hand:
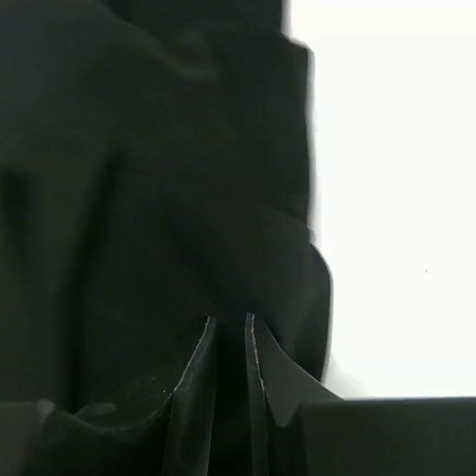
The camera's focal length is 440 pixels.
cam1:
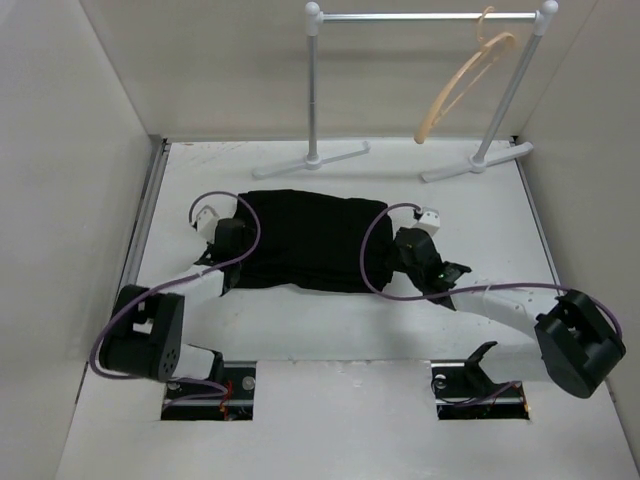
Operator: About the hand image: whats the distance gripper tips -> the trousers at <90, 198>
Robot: 91mm
